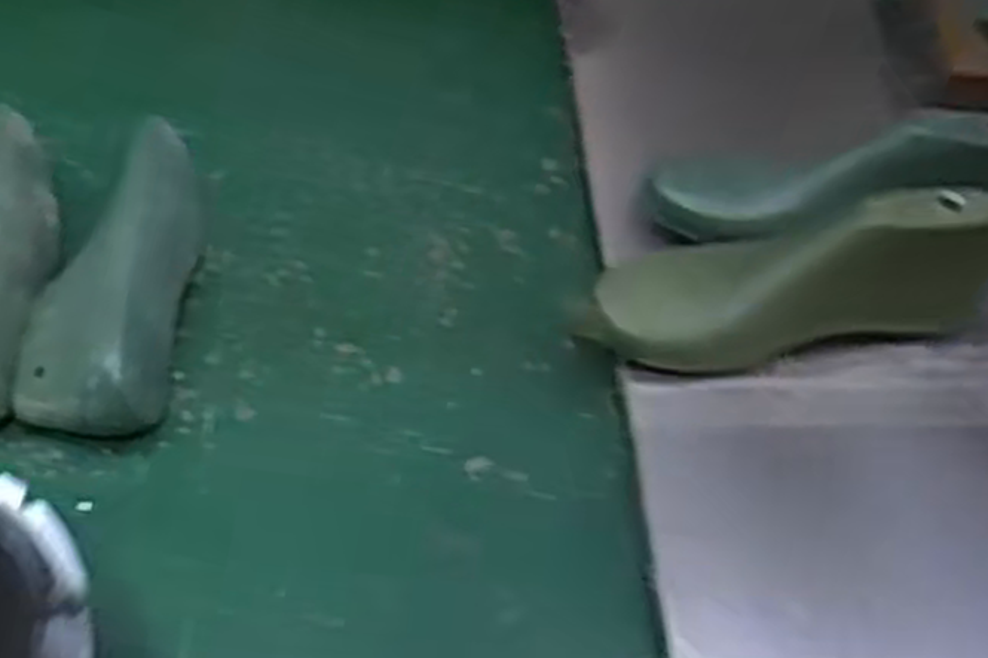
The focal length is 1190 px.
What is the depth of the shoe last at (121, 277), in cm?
73.6
